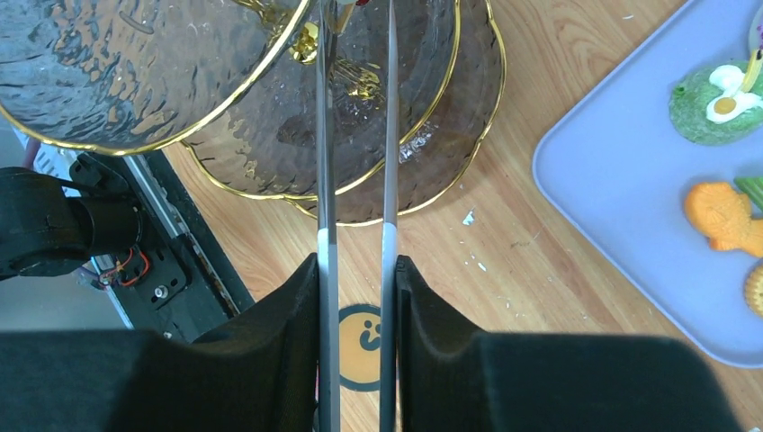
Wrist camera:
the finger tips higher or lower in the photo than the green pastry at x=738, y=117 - Lower.
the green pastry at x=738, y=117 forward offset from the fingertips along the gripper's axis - 4.8 in.
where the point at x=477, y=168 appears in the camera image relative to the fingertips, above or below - Above.
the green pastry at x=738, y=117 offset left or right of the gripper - Right by 9.2 in.
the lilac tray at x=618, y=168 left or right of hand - Right.
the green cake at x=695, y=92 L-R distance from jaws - Right by 8.5 in.
